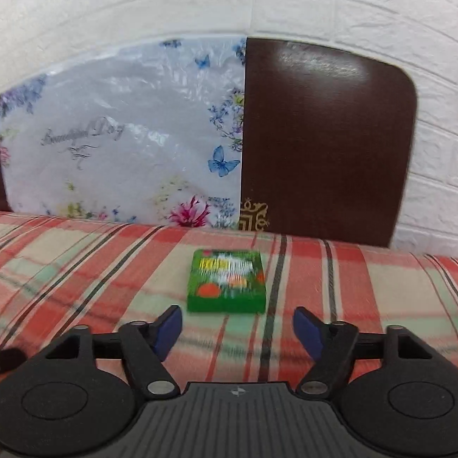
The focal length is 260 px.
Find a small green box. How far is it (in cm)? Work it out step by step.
Pixel: (226, 282)
Edge pixels: (189, 280), (264, 282)
Apparent size = √((264 - 189)² + (282 - 280)²) = 75 px
Real size ≈ 5.5 cm
Distance = focal length × real size / apparent size = 260 × 5.5 / 75 = 19.1 cm
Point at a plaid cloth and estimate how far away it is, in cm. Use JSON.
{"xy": [36, 277], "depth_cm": 19.5}
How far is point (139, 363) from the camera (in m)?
0.066
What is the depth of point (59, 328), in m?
0.152
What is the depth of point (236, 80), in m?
0.239
